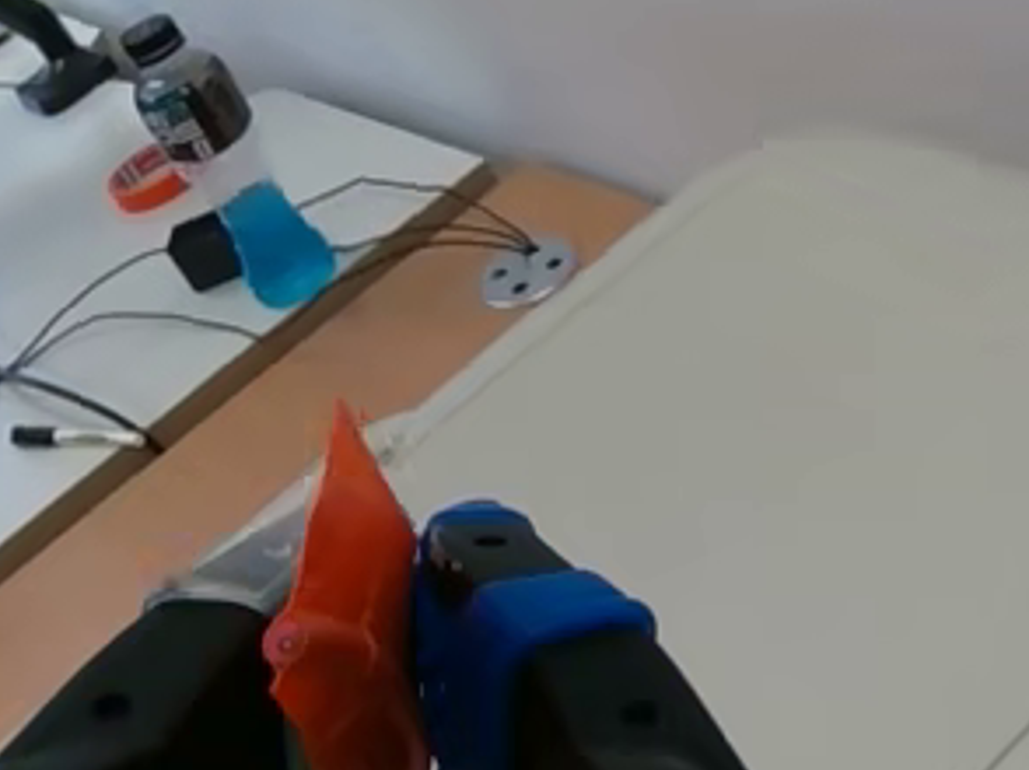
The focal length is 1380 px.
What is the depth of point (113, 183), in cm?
126.7
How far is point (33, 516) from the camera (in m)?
0.96
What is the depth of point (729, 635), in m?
0.41
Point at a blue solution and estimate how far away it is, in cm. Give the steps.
Pixel: (285, 253)
Opposite edges: (229, 200), (313, 293)
Size in the image = sqrt((313 - 229)^2 + (293 - 200)^2) = 125 px
Real size: about 9.1 cm
Distance = focal length * real size / size in the image = 1380 * 9.1 / 125 = 100.5 cm
